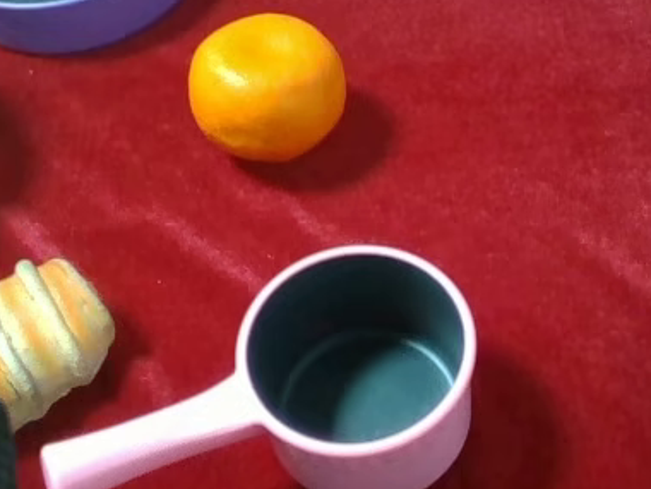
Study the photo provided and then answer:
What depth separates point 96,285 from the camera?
1.551 feet

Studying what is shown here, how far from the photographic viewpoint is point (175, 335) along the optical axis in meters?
0.451

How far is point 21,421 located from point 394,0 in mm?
297

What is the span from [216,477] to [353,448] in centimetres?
8.1

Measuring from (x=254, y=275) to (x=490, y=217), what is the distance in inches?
4.32

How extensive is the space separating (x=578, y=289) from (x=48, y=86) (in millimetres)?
298

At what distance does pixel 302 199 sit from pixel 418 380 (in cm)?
11.3

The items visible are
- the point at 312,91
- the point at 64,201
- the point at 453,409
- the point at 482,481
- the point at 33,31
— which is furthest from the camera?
the point at 33,31

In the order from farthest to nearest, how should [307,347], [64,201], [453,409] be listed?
[64,201] > [307,347] > [453,409]

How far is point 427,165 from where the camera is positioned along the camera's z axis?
49.4 centimetres

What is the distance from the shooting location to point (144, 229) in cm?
49.0

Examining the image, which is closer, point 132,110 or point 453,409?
point 453,409

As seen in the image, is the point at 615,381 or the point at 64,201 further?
the point at 64,201

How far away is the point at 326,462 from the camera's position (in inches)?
14.12

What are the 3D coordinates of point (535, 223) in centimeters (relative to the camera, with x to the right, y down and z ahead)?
(9.4, -0.9, 46.6)

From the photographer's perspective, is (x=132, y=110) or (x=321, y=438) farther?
(x=132, y=110)

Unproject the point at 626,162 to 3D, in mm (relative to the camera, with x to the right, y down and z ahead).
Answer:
(139, -38, 481)

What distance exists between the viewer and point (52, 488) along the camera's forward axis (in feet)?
1.130

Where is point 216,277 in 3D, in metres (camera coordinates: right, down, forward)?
(-0.049, 0.014, 0.468)

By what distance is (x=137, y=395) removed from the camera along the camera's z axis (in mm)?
436

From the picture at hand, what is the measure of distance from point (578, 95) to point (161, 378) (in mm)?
243

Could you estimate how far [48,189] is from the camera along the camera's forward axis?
20.15 inches

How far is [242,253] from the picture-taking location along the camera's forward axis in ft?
1.557
